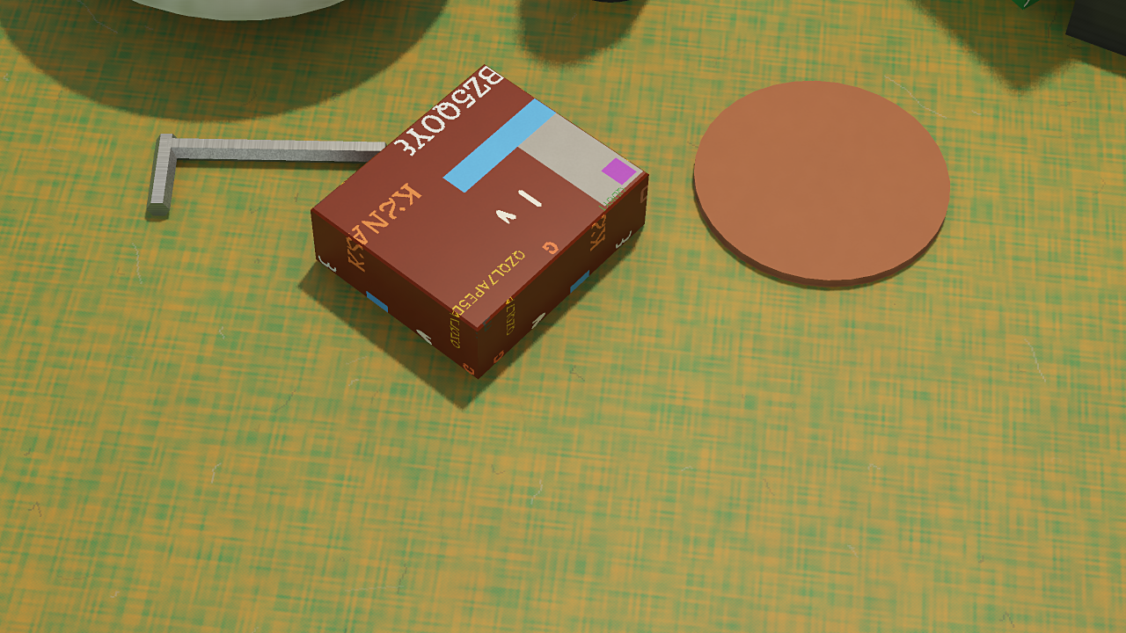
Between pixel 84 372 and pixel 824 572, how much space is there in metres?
0.250

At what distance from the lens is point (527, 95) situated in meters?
0.757

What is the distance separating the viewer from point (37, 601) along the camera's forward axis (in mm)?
672

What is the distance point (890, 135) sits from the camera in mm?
783

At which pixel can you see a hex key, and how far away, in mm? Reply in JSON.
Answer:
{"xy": [244, 152], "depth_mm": 769}

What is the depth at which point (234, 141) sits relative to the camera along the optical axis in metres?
0.770

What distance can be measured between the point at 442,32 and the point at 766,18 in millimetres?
121

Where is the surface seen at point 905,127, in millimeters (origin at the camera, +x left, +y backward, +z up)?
(-123, -785, 68)

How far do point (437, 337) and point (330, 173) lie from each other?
0.282ft

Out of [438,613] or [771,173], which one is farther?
[771,173]

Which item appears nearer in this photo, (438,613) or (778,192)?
(438,613)

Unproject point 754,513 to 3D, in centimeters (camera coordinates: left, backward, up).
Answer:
(-6.1, -69.6, -6.3)

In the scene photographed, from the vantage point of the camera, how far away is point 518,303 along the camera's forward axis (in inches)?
28.07

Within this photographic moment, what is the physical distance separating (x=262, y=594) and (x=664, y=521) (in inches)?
5.03

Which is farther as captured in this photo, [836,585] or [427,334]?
[427,334]

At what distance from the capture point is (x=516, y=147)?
743 mm

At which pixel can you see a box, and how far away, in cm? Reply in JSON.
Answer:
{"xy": [479, 219], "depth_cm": 72.5}

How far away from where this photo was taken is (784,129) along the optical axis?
0.783m

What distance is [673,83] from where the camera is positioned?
80.0cm
